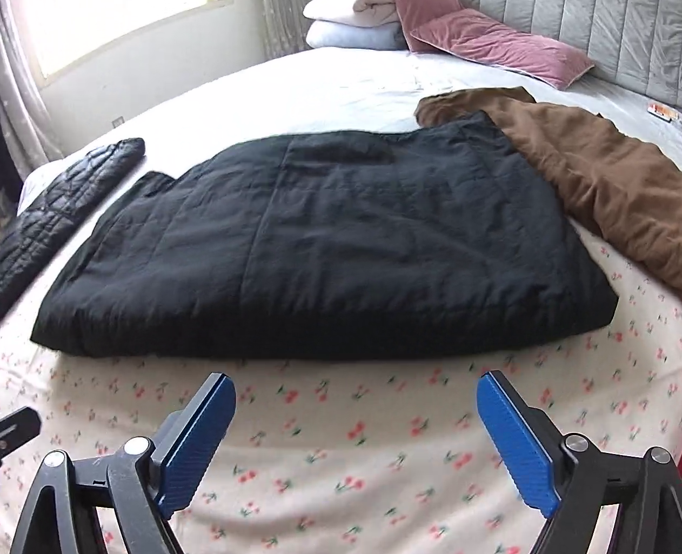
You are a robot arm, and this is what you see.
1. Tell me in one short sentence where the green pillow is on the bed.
There is no green pillow in view, but there are pink ones at the back of the bed, near the headboard.
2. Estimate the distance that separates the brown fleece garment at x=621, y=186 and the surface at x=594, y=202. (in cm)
6 cm
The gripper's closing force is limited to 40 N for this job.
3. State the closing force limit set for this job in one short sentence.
The closing force limit is 40 N.
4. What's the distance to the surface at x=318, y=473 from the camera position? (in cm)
21 cm
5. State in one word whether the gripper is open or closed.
Open
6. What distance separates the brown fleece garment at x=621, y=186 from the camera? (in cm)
33 cm
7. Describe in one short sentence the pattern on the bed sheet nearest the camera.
It has small red cherry-like motifs with green leaves on a pale background.
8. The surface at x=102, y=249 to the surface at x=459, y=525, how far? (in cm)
48 cm
